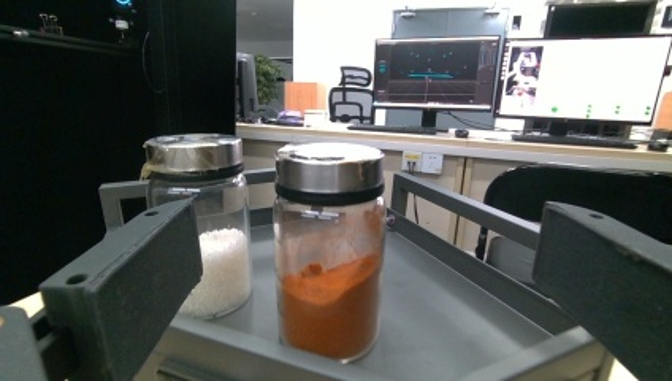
What's the depth of the spot at pixel (x=227, y=46) in this frame? Report lengths in cm. Number only. 147.9
Tell me if the spot at pixel (x=22, y=165) is nearer to the camera than 80cm. No.
The spot at pixel (x=628, y=157) — depth? Report lengths in cm. Number only. 134.7
what depth is the spot at pixel (x=339, y=248) at
Report lengths in cm. Number only. 19.7
Work out how far the spot at pixel (x=565, y=42) is from the camera's viewpoint. Report lengths in cm. Number only. 156.3
Compute the depth of the spot at pixel (x=49, y=38) in camera coordinates. Report lengths in cm. Number only. 113.9
